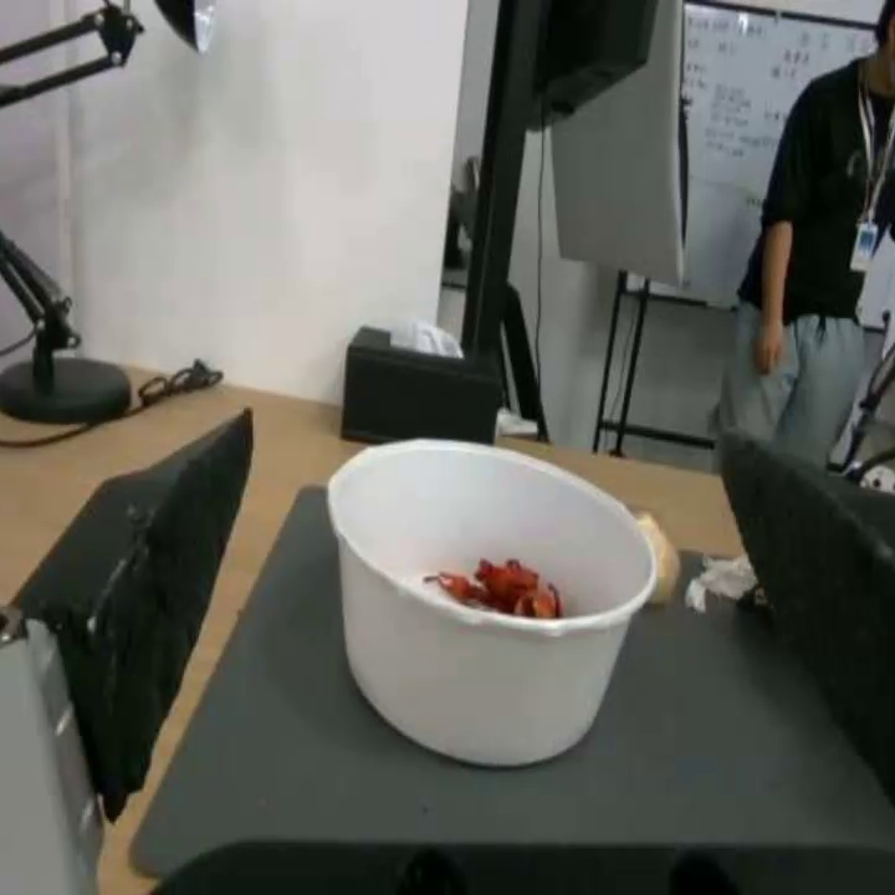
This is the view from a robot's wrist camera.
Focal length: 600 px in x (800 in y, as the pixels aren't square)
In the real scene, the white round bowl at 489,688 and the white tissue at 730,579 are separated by 13.9 in, point to point.
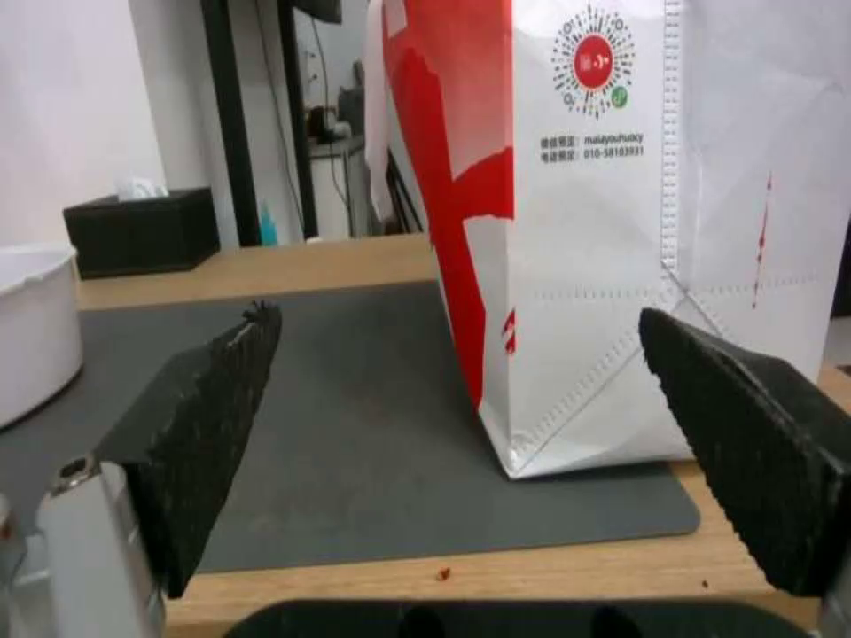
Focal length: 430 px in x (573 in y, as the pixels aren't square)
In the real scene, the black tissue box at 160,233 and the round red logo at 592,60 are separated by 29.0 in, point to point.
